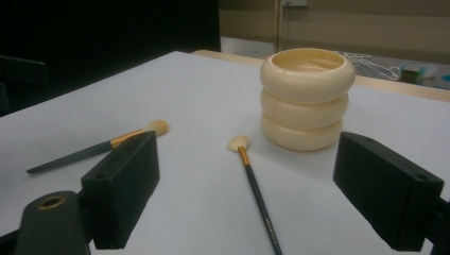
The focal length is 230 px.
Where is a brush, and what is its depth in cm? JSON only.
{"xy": [65, 160], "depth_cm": 30.2}
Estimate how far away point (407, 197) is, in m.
0.065
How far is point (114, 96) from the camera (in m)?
0.464
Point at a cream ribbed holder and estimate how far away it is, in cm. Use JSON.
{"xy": [307, 75], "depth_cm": 23.0}
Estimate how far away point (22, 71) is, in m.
0.254
